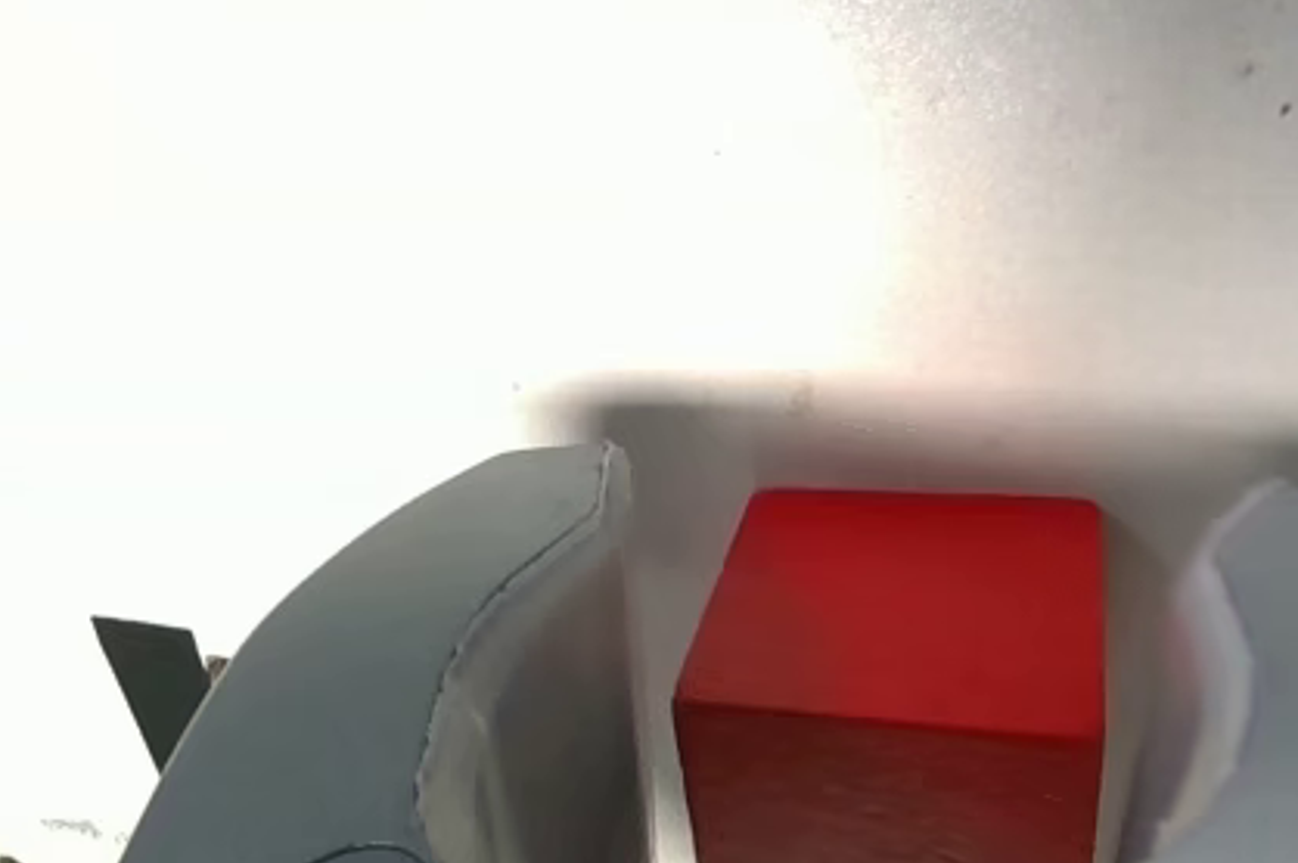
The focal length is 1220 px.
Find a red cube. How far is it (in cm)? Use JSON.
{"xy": [889, 715], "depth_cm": 11.4}
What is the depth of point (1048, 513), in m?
0.134
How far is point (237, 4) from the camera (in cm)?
13.2
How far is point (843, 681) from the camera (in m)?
0.118
